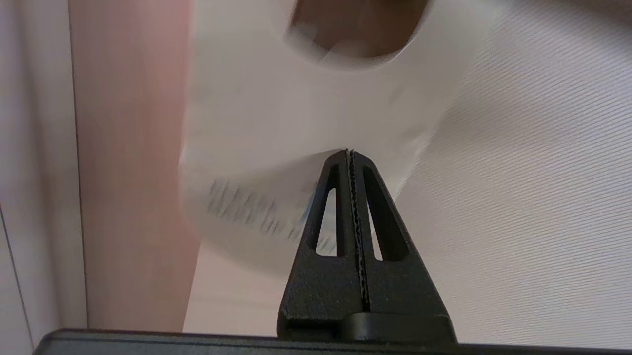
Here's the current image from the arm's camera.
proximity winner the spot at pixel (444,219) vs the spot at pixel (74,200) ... spot at pixel (444,219)
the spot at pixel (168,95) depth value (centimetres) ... 34.2
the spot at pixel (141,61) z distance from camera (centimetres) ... 34.7
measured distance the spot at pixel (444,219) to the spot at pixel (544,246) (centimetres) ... 4.2
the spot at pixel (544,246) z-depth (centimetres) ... 13.7
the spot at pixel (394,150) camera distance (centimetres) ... 15.1
